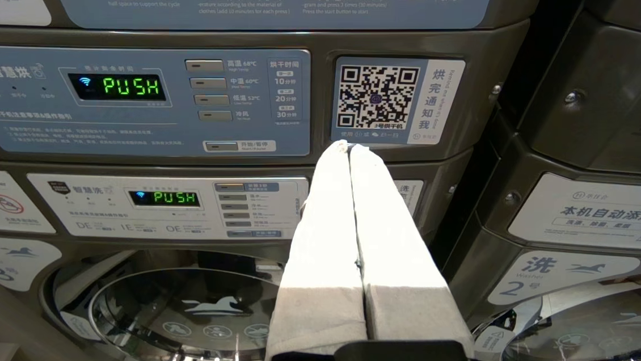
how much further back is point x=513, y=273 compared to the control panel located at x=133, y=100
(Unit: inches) about 8.5 inches
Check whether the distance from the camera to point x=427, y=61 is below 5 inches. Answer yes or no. no
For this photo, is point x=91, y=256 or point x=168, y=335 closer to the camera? point x=91, y=256
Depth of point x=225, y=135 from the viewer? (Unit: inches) about 12.7 inches
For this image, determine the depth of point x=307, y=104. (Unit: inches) about 12.0 inches
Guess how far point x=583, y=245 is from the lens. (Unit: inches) about 17.9 inches
